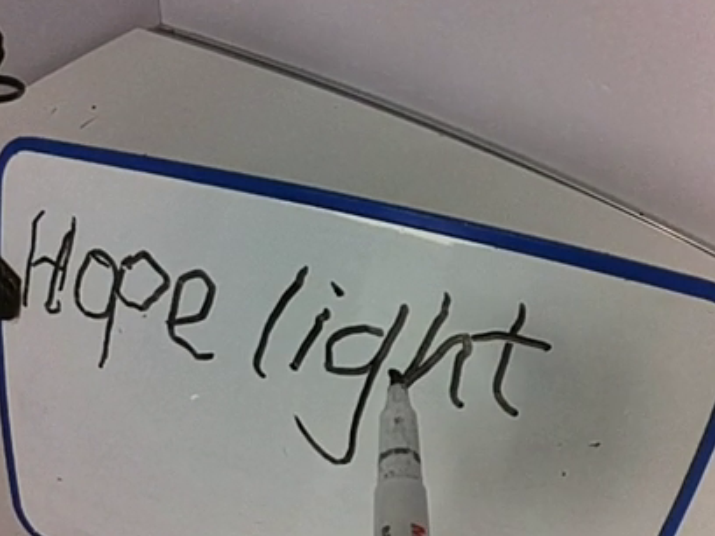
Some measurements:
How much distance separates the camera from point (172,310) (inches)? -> 9.0
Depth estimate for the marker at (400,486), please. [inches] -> 4.2
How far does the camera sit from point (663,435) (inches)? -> 7.5
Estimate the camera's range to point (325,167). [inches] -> 21.4
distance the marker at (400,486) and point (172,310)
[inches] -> 5.8
